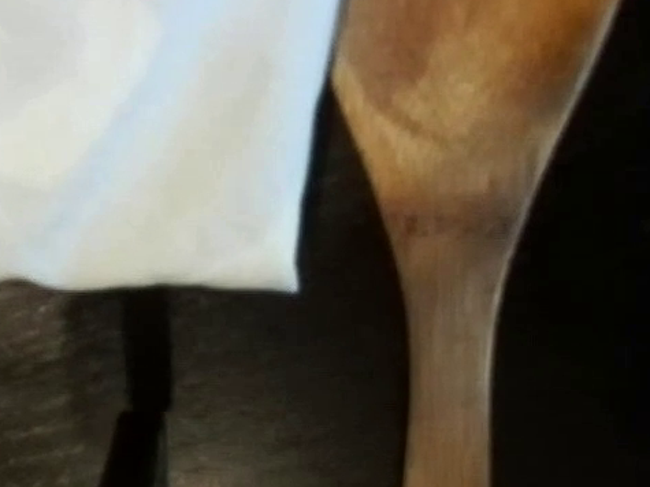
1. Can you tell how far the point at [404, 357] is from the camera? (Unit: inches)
Roughly 6.5 in from the viewpoint.
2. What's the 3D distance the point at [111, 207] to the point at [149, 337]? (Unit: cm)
roughly 3.8 cm
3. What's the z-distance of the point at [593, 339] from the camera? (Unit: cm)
That's 16.6 cm.
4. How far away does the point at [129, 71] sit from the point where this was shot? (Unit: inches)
Looks like 4.7 in.
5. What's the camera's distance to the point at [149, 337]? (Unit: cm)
Approximately 16.0 cm.
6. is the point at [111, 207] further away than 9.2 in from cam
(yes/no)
No.
